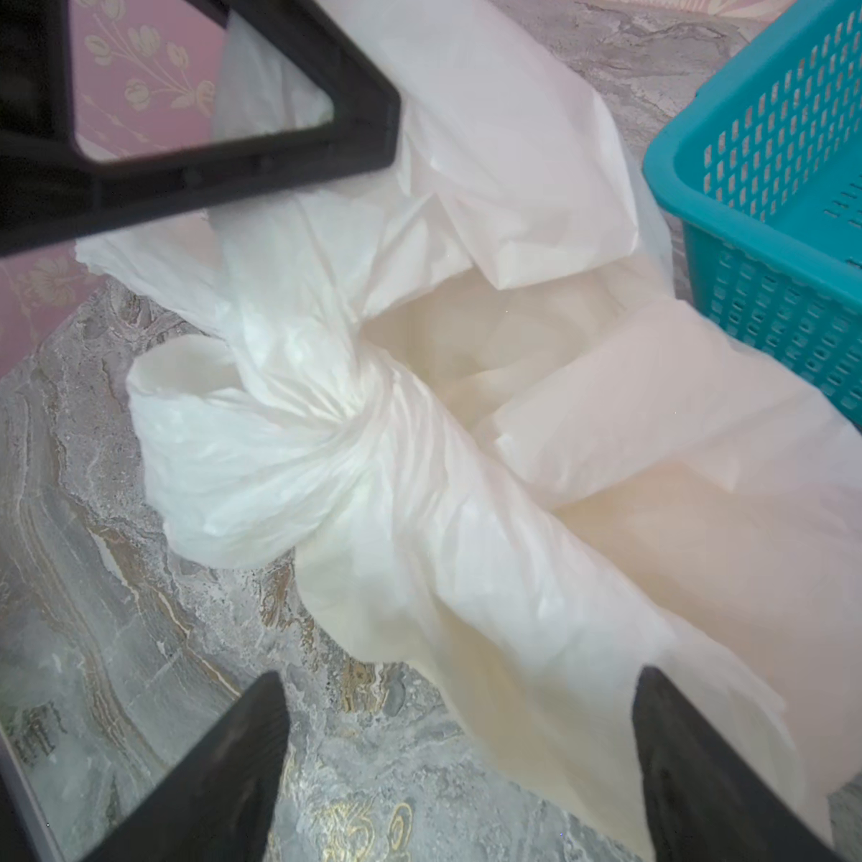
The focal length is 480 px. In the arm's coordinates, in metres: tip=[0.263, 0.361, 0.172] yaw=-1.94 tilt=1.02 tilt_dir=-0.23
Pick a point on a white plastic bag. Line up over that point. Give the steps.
White plastic bag: pixel (310, 417)
Where the gripper would land: (526, 719)
Error right in the picture ~ -0.028 m
Error up in the picture ~ 0.051 m
Picture right, in the arm's axes = (cos(yaw), sin(yaw)) = (cos(-1.94), sin(-1.94)) = (-0.361, -0.933)
Picture up, in the arm's axes = (-sin(yaw), cos(yaw)) = (0.933, -0.361)
Move = error right * picture right + error up * picture up = -0.028 * (-0.361, -0.933) + 0.051 * (0.933, -0.361) = (0.058, 0.008) m
Goal = tip + move = (0.263, 0.361) + (0.058, 0.008) = (0.321, 0.369) m
Length of the move = sqrt(0.058**2 + 0.008**2) = 0.059 m
Lined up before the move (within 0.02 m)? 0.059 >= 0.02, so no
